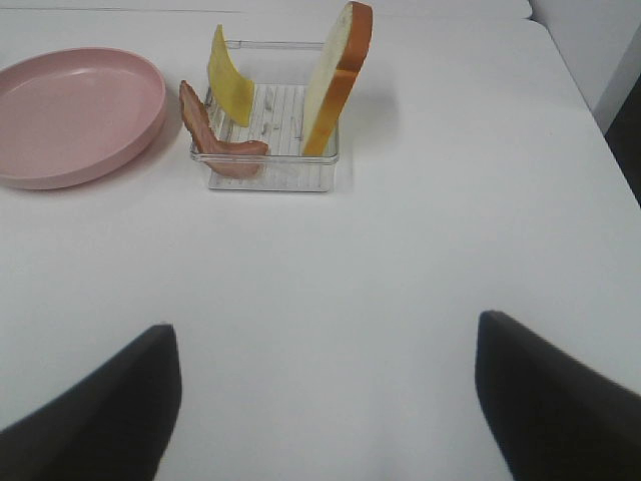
Q1. If the gripper moves 20 cm in the direction it points, is it still short of the slice at (x=344, y=54), or not?
A1. yep

Q2. Which way should I jog the tool to line it up with the slice at (x=344, y=54), left or right?
A2. Right, no doubt.

Q3. What's the vertical misalignment between the gripper heading and the slice at (x=344, y=54), seen in the wrist cam? Roughly is fine.
A3. Estimate: 5 cm up.

